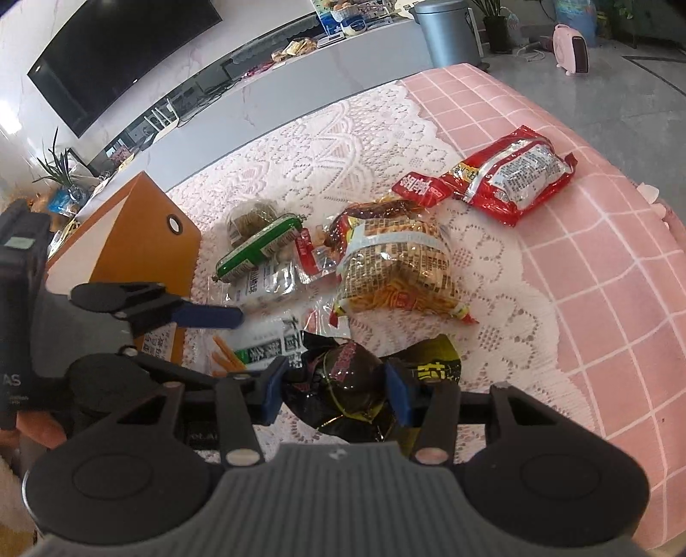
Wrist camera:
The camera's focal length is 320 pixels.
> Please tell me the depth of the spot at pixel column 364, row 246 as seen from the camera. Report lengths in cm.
18.5 centimetres.
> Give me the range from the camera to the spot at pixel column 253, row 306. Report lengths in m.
0.256 metres.
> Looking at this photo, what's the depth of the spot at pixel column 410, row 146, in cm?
31.4 centimetres.
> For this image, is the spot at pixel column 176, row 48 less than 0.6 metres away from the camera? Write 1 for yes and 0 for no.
0
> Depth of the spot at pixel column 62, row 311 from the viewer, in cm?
13.4 centimetres.
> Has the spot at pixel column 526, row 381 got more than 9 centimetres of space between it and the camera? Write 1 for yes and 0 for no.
1
